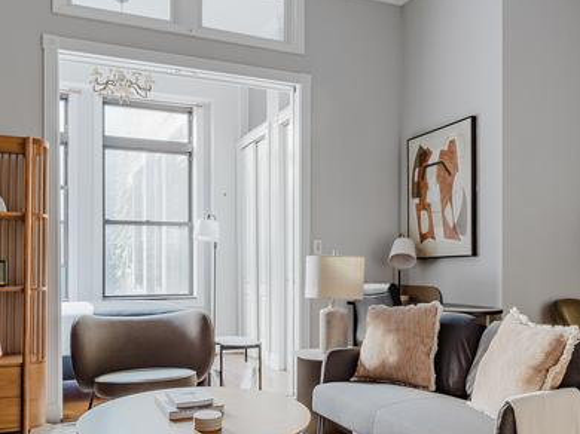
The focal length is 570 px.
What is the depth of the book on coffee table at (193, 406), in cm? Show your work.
Opposite edges: (158, 406), (223, 403)
Actual size: about 26.9 cm
Size in pixels = sqrt((223 - 158)^2 + (406 - 403)^2) = 65 px
Depth = focal length * actual size / size in pixels = 570 * 26.9 / 65 = 235.9 cm
